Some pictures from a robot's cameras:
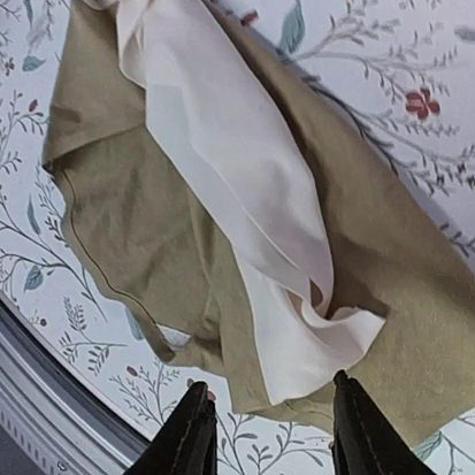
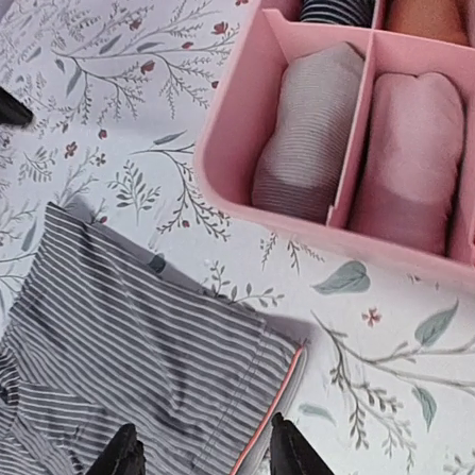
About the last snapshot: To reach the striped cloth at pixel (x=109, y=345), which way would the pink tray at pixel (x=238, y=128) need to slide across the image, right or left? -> Left
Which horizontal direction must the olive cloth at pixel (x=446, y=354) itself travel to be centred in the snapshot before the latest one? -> Left
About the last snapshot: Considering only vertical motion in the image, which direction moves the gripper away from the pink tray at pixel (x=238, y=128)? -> Down
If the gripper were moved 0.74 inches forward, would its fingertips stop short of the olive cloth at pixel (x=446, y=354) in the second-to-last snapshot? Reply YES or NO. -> YES
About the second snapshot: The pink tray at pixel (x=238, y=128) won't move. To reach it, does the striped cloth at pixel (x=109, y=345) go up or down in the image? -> Up
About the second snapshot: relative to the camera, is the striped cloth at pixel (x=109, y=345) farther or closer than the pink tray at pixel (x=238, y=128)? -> Farther
